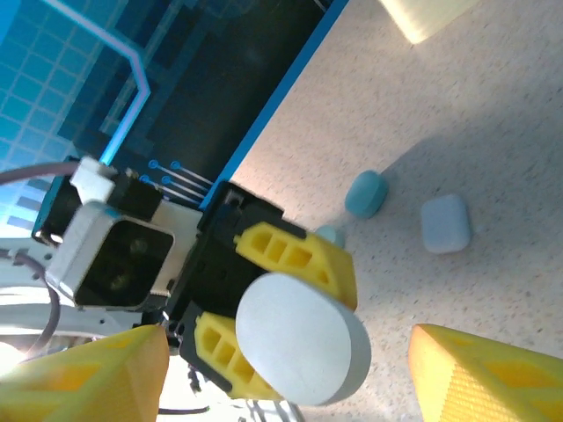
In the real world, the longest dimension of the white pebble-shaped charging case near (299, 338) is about 59 mm.
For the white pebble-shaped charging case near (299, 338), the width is 41 mm.
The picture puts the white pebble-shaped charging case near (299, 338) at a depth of 131 mm.
